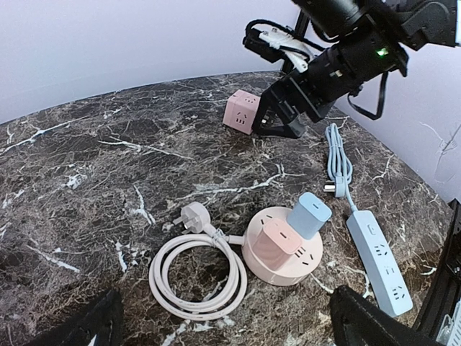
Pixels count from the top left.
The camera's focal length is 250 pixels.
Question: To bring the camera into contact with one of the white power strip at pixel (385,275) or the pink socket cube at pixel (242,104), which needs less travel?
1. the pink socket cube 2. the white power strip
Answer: 2.

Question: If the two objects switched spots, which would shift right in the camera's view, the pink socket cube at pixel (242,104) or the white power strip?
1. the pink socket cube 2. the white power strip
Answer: 1.

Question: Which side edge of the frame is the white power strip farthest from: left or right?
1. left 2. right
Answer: 1.

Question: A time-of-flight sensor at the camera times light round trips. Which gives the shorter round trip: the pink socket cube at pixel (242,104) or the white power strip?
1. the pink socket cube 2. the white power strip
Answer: 2.

